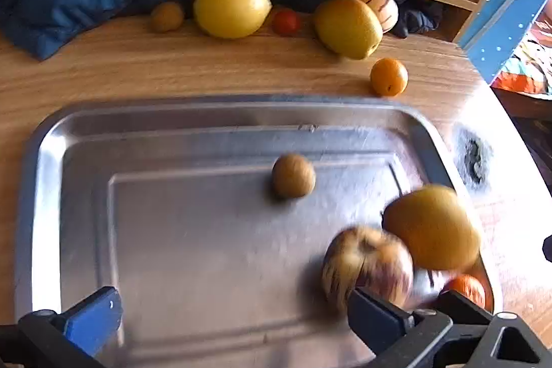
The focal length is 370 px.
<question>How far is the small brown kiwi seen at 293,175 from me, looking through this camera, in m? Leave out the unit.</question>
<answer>0.220</answer>
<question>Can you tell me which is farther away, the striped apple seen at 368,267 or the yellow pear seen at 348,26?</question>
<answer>yellow pear</answer>
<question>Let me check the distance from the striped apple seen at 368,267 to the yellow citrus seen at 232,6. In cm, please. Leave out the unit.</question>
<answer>21.8</answer>
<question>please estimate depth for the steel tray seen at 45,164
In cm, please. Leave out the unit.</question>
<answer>20.4</answer>
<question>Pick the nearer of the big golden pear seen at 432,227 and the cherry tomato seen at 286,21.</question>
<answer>big golden pear</answer>
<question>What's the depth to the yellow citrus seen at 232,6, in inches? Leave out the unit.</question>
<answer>10.5</answer>
